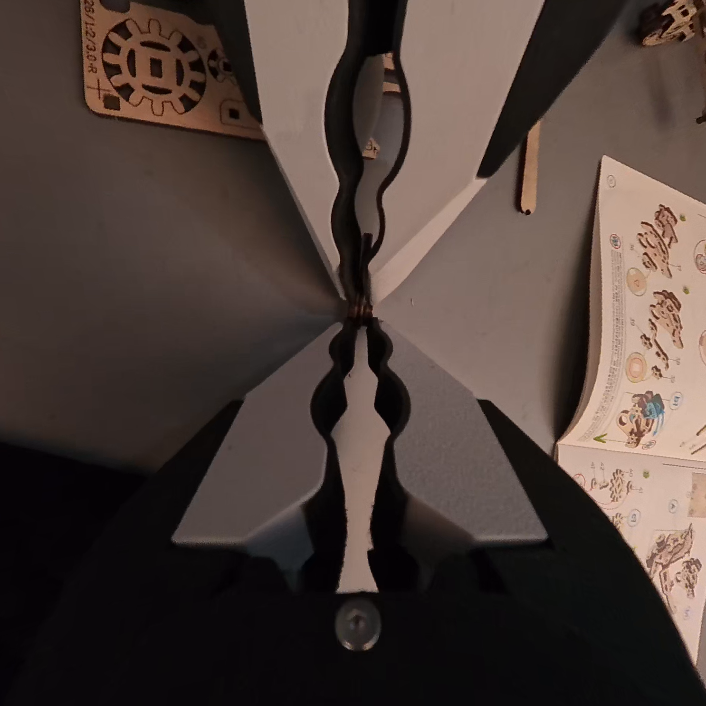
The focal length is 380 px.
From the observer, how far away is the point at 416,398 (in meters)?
0.095

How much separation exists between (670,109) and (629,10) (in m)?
0.056

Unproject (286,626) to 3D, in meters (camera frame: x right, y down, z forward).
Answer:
(-0.009, 0.036, 0.050)

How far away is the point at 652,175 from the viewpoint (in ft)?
0.684

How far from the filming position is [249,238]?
0.473ft

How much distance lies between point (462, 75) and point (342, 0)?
28 millimetres

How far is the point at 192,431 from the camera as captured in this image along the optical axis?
0.140m

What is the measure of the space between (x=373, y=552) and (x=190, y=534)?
117 millimetres

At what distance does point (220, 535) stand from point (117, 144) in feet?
0.431

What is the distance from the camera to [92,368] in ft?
0.426

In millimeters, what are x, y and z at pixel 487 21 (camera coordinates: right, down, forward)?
(26, -63, 73)

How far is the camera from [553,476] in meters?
0.074

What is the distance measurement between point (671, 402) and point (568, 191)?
12.3 cm

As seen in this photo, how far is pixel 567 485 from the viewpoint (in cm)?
7.2

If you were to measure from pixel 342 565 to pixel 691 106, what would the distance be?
0.310 metres

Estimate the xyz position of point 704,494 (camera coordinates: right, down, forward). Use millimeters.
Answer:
(214, 87, 225)

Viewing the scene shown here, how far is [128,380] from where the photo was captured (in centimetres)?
13.3

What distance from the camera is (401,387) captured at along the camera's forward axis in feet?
0.323
